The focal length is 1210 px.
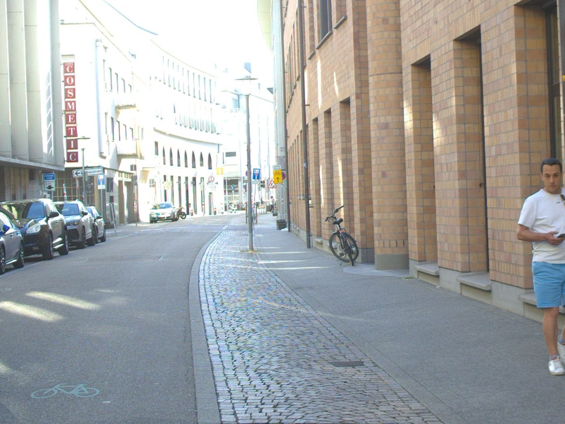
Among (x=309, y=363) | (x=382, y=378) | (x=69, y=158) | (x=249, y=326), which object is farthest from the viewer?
(x=69, y=158)

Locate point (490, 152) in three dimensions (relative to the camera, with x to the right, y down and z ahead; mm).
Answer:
(2820, -808, 16399)

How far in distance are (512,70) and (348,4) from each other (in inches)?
521

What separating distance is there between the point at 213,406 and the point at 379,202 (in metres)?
15.8

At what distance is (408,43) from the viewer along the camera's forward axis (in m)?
21.8

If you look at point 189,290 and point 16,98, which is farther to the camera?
point 16,98

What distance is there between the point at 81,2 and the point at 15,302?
54248mm

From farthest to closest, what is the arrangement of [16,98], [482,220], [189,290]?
[16,98] > [189,290] > [482,220]

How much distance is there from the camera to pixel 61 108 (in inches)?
2208

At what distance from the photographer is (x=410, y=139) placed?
21.9 m

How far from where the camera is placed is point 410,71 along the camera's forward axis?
21.9m

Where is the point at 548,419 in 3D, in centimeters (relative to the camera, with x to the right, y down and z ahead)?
(180, 140, 820)

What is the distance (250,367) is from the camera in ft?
35.9

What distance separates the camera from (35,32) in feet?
155

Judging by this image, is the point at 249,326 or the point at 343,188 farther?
the point at 343,188

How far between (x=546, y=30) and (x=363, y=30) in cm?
1134

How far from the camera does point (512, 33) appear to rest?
13.9 m

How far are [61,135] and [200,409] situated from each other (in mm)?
47677

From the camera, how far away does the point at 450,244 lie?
17.6 metres

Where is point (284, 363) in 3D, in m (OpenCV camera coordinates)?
(0.02, 1.40, 11.28)

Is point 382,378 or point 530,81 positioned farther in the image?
point 530,81

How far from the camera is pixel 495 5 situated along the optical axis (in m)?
14.6

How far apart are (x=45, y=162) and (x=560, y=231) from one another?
134ft
